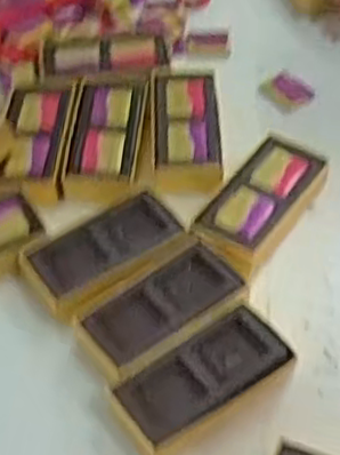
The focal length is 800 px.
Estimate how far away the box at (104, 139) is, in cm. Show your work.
Endpoints: (115, 74), (95, 202)
Real size ≈ 10.4 cm
Apparent size = √((115 - 95)² + (202 - 74)²) = 130 px
Distance = focal length × real size / apparent size = 800 × 10.4 / 130 = 64.0 cm
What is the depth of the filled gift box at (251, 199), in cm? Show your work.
Endpoints: (309, 151), (219, 253)
Real size ≈ 10.3 cm
Apparent size = √((309 - 219)² + (253 - 151)²) = 136 px
Distance = focal length × real size / apparent size = 800 × 10.3 / 136 = 60.6 cm
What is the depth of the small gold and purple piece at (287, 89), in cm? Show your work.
Endpoints: (271, 77), (305, 105)
Real size ≈ 3.9 cm
Apparent size = √((305 - 271)² + (105 - 77)²) = 44 px
Distance = focal length × real size / apparent size = 800 × 3.9 / 44 = 70.9 cm
